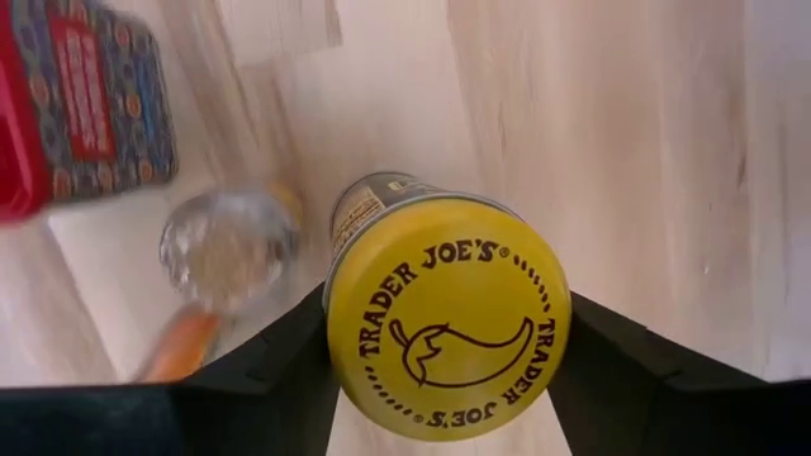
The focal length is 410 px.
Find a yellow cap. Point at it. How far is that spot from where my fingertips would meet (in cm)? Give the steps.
Where the fingertips would meet: pixel (442, 299), depth: about 10.9 cm
Yellow cap: pixel (449, 303), depth: about 7.5 cm
Forward = object depth - fingertip depth = 7.5 - 10.9 = -3.4 cm
Right of the fingertips: about -0.2 cm
Down from the fingertips: about -0.5 cm
Distance = sqrt(forward^2 + right^2 + down^2) = sqrt((-3.4)^2 + (-0.2)^2 + (-0.5)^2) = 3.4 cm
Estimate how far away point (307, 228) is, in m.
0.179
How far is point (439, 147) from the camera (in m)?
0.179
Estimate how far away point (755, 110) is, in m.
0.193
